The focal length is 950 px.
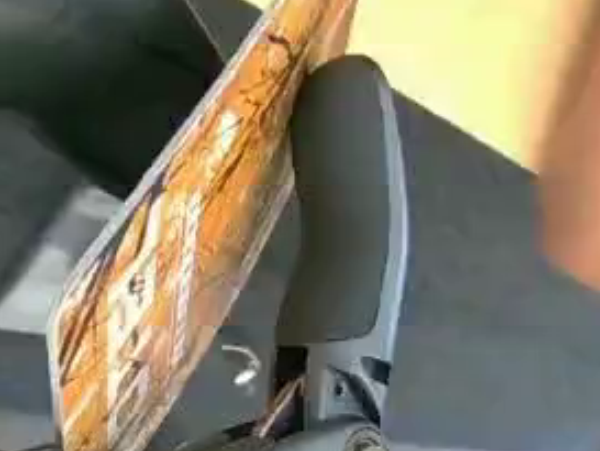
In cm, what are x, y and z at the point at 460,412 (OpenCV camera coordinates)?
(49.6, 58.2, 296.3)

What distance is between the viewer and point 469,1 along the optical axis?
51.5cm

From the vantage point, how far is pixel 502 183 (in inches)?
84.78

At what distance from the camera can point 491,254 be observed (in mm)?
2352

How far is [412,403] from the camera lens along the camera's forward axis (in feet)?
9.06

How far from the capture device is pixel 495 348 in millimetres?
2758

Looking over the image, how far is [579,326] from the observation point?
294.2 centimetres

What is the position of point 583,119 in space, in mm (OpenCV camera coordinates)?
(177, -66, 607)

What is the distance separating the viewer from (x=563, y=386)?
324.1 centimetres

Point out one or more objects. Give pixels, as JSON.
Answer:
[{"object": "card", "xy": [216, 179]}]

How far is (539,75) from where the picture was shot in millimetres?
591
